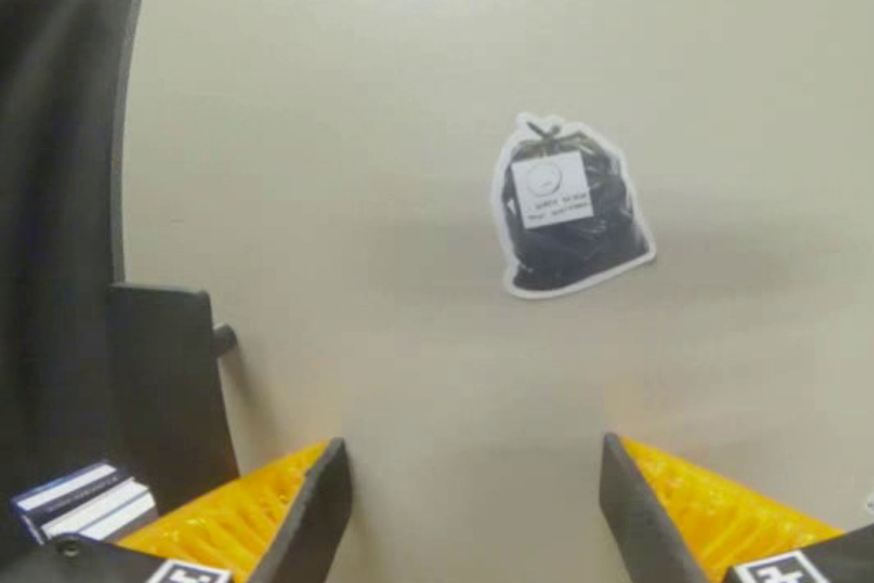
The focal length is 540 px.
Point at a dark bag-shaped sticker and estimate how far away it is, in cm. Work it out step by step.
Position in the image: (572, 224)
Edges: (496, 212), (634, 191)
Size in pixels = sqrt((634 - 496)^2 + (212 - 191)^2) = 140 px
Physical size: about 4.3 cm
Depth = focal length * physical size / size in pixels = 540 * 4.3 / 140 = 16.6 cm
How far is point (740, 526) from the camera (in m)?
0.09
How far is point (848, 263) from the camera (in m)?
0.15
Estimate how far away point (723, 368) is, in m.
0.15
